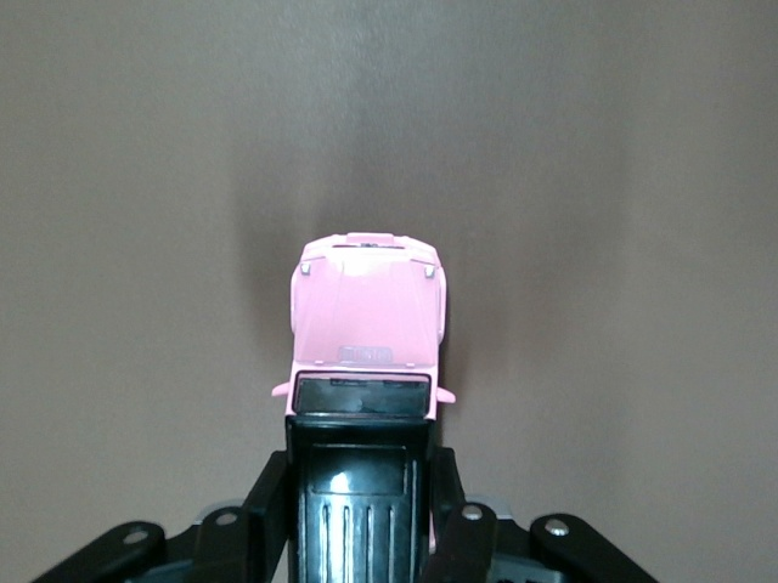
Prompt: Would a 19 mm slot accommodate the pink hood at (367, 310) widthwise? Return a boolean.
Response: False

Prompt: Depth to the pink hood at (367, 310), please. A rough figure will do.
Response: 15 cm

